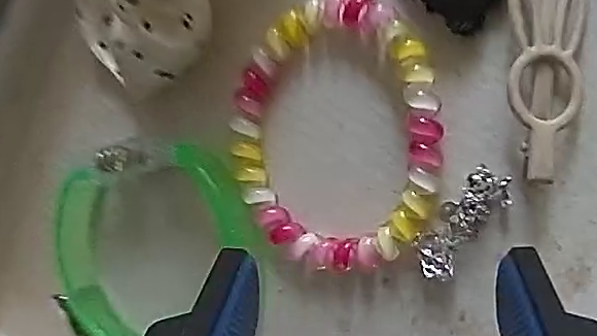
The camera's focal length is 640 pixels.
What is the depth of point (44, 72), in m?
0.212
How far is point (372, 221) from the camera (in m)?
0.170
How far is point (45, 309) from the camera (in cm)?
21.2
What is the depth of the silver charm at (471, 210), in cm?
16.4
